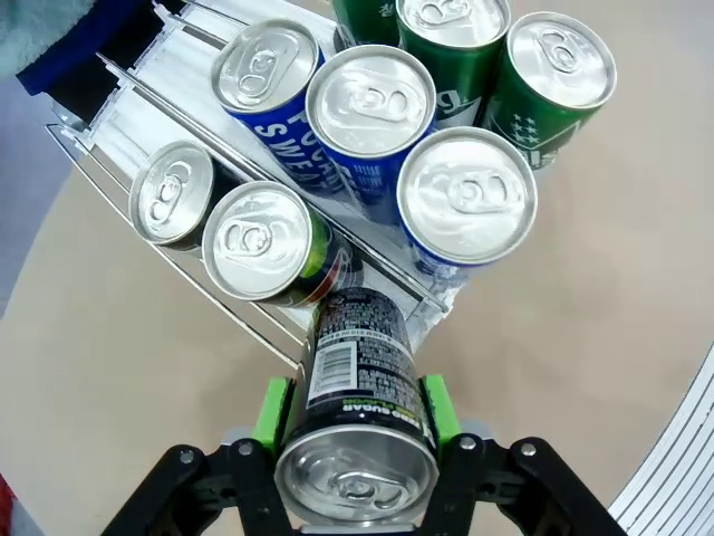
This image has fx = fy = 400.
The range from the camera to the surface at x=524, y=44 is 14 centimeters.
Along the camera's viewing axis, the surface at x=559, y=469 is 9 centimeters out.
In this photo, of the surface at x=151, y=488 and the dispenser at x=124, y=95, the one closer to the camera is the surface at x=151, y=488.
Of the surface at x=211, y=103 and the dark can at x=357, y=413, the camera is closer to the dark can at x=357, y=413.
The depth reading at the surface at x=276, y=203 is 16 centimeters.
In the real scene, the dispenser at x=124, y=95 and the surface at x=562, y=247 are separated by 42 centimeters, point to point.
